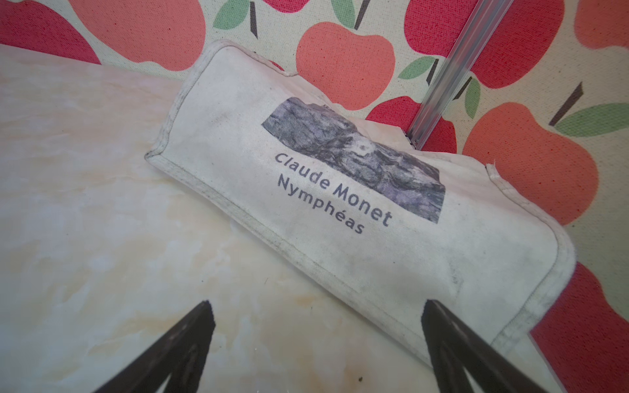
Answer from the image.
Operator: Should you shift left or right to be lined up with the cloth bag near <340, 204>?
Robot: Right, no doubt.
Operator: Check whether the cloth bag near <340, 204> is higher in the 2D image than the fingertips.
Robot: Yes.
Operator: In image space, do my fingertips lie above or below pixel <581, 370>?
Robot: In the picture, the fingertips are above pixel <581, 370>.
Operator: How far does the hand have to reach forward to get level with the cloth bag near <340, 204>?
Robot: Roughly 9.0 centimetres.
